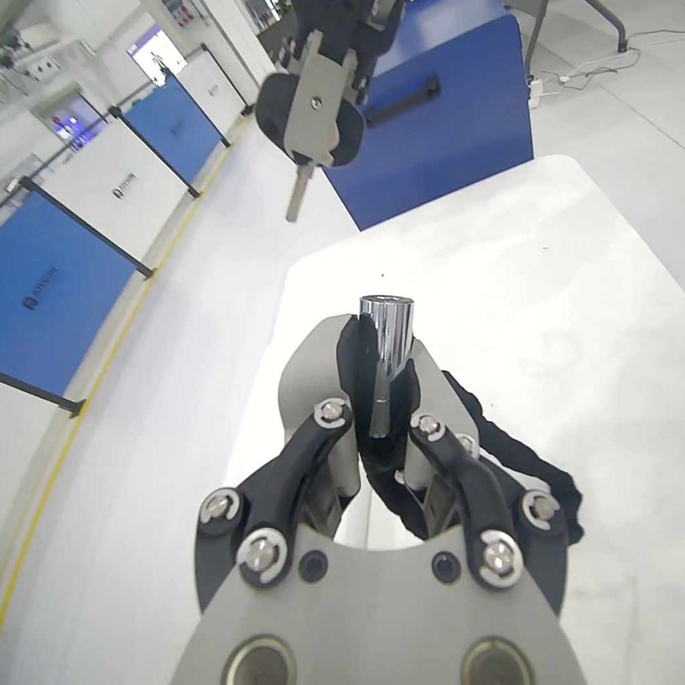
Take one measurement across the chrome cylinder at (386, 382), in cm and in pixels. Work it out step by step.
Physical size ≈ 4.9 cm
Endpoints: (386, 295), (386, 434)
Size in the image = 434 - 295 = 139 px
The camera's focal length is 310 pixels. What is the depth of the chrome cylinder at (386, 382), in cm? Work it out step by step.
Depth = focal length · physical size / size in the image = 310 · 4.9 / 139 = 10.9 cm
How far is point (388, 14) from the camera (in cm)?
13.0
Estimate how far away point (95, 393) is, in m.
2.275
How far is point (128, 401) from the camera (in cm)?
196.1
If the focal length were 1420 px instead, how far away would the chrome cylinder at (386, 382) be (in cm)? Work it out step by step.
Depth = focal length · physical size / size in the image = 1420 · 4.9 / 139 = 50.1 cm
